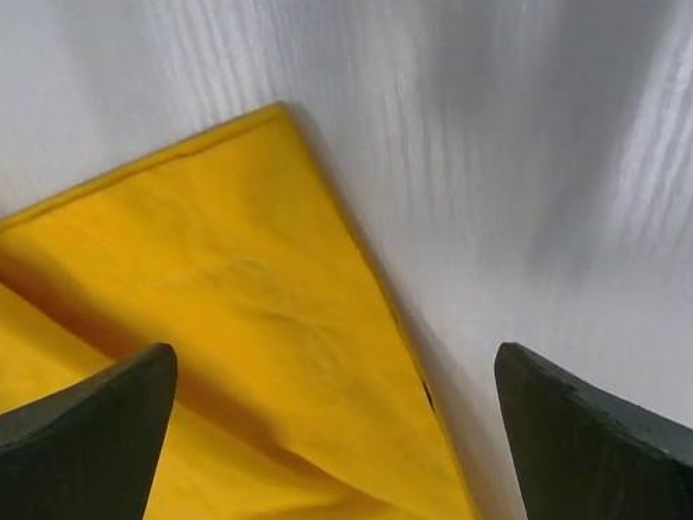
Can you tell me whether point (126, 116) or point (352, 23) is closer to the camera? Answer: point (352, 23)
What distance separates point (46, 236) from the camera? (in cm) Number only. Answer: 21.0
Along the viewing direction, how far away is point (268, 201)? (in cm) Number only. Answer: 16.7
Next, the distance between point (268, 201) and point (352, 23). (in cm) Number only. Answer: 5.9
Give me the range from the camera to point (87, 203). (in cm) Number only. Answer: 19.1
